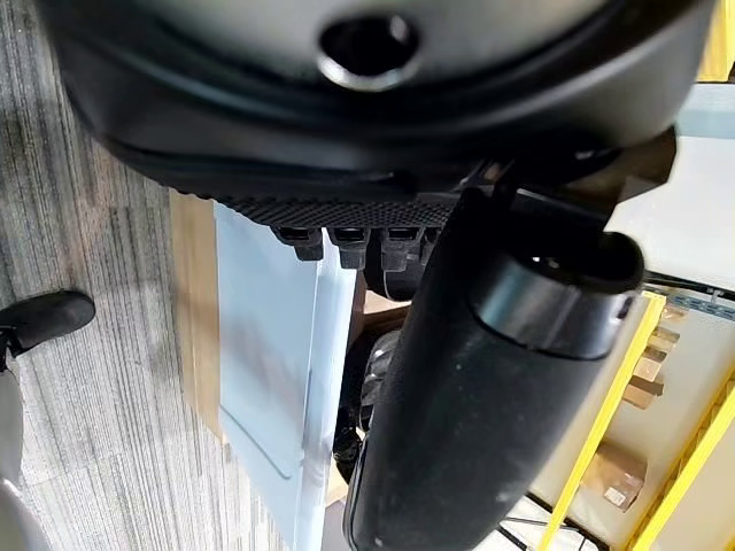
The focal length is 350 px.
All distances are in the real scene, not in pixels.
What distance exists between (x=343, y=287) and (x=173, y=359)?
558 millimetres

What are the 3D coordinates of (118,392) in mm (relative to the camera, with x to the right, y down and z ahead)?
(-482, 187, 635)

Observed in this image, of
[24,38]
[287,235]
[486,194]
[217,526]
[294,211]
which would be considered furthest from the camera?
[217,526]

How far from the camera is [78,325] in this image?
0.55 metres

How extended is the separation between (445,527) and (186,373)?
761mm

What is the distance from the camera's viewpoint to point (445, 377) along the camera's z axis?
6.4cm

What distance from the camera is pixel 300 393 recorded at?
363 mm

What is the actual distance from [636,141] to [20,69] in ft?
2.19

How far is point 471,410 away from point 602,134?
49mm

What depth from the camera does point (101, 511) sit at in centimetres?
68.7

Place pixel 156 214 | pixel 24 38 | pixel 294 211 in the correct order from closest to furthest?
1. pixel 294 211
2. pixel 24 38
3. pixel 156 214

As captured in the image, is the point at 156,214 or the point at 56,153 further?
the point at 156,214

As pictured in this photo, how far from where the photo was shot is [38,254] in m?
0.50

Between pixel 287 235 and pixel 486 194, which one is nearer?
pixel 486 194

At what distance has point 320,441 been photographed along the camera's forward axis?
1.146ft

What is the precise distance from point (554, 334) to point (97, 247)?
2.224 feet

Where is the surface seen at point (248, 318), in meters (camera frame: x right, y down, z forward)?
(-0.175, 0.038, 0.452)

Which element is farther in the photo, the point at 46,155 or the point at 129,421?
the point at 129,421

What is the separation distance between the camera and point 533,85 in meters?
0.04

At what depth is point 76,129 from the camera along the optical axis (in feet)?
1.57

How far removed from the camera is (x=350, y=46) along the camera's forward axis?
0.04 metres

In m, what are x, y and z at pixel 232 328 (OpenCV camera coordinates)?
(-0.221, 0.058, 0.509)

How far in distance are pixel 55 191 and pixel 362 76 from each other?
0.64m
